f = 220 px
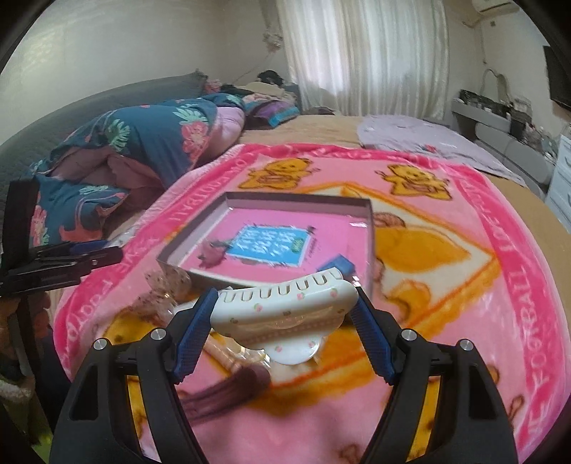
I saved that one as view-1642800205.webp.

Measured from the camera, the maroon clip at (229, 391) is 0.16 meters away.
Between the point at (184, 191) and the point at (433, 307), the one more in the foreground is the point at (433, 307).
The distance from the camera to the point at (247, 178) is 0.60 meters.
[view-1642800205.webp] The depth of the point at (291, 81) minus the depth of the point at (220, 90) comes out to 0.49 meters.
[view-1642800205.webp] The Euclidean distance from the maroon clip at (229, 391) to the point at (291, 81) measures 2.95 meters.
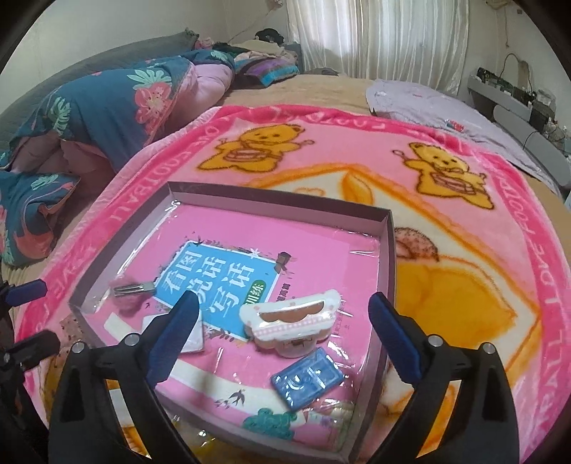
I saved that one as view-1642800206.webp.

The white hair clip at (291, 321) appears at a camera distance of 0.15 meters.
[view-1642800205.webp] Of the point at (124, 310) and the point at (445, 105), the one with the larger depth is the point at (445, 105).
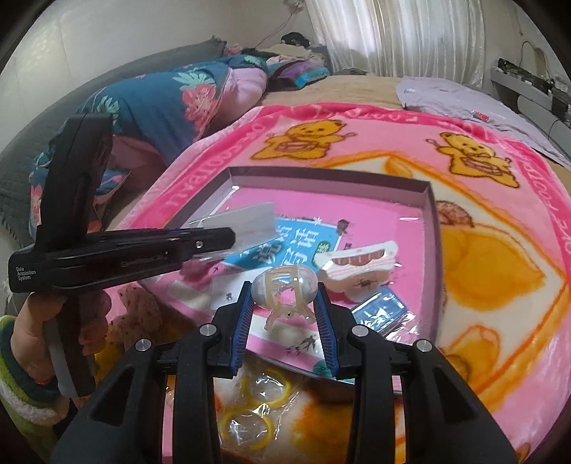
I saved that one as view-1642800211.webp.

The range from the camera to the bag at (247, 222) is 0.20 meters.
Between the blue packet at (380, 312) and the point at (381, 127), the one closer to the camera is the blue packet at (380, 312).
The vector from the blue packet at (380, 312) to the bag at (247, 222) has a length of 0.14 meters.
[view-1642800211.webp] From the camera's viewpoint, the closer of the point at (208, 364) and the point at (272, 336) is the point at (208, 364).
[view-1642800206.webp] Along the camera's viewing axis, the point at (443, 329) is 0.15 meters out.
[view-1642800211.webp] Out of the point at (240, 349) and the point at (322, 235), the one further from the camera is the point at (322, 235).
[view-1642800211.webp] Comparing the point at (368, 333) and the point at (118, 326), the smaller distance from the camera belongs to the point at (368, 333).
